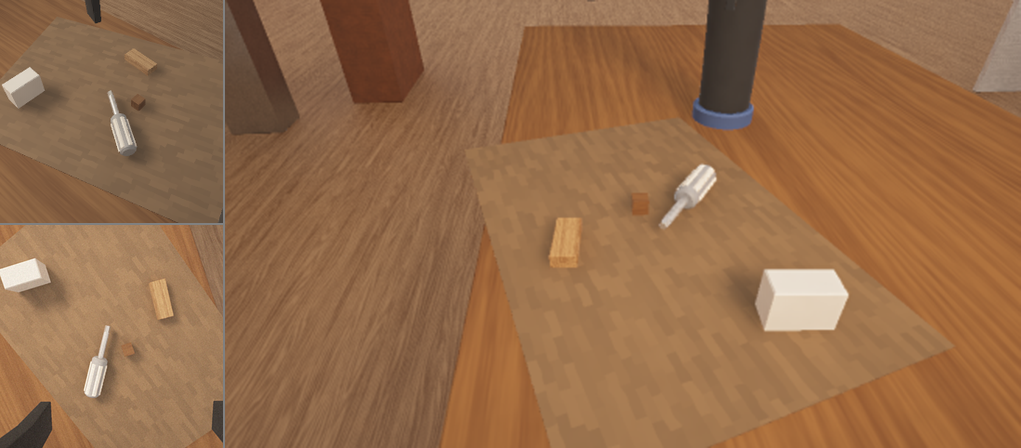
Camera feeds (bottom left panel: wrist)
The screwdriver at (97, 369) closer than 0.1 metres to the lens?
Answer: nope
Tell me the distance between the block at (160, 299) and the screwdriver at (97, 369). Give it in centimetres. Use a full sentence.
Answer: The vector from the block at (160, 299) to the screwdriver at (97, 369) has a length of 15.0 centimetres.
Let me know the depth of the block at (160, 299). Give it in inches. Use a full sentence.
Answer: Looking through the camera, the block at (160, 299) is about 12.3 inches away.
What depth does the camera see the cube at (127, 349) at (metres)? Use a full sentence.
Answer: Along the camera's viewing axis, the cube at (127, 349) is 0.321 metres out.
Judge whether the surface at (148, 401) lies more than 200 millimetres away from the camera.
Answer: yep
